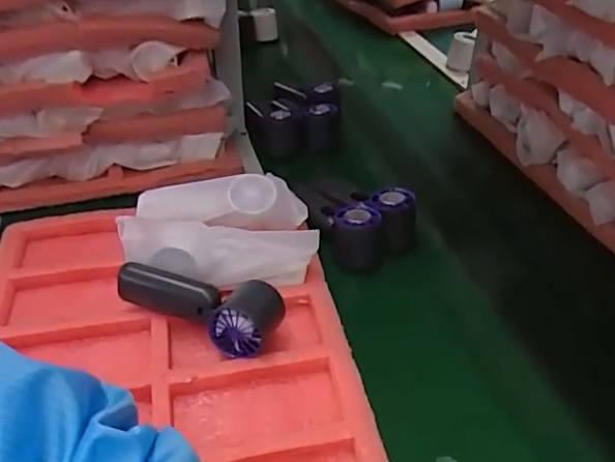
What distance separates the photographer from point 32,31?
2.083 ft

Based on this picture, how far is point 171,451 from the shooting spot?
0.336 metres

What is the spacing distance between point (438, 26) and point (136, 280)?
109.4 centimetres

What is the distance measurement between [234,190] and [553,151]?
44.4 centimetres

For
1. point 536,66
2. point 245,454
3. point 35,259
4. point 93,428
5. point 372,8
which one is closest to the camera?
point 93,428

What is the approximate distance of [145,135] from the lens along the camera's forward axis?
2.468 ft

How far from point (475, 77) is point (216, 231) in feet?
2.105

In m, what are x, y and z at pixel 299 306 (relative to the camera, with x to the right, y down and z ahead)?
(-0.008, 0.076, 0.585)

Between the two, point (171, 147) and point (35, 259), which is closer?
point (35, 259)

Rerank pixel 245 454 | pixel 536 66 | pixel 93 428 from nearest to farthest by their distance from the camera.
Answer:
pixel 93 428, pixel 245 454, pixel 536 66

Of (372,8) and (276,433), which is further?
(372,8)

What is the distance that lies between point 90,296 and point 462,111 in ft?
2.216

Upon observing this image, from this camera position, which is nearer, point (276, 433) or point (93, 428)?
point (93, 428)

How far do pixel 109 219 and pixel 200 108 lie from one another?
0.614 ft

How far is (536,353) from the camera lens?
2.796 ft

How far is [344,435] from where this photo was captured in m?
0.452

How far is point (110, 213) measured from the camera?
2.219 ft

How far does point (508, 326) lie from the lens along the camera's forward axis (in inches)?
33.23

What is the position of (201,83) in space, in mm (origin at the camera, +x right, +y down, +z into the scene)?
(-129, -179, 705)

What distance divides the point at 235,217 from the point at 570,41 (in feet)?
1.707

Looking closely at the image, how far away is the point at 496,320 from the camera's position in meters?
0.837

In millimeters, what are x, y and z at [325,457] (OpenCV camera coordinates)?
(14, 177, 455)

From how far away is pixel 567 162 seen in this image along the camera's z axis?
2.450 feet
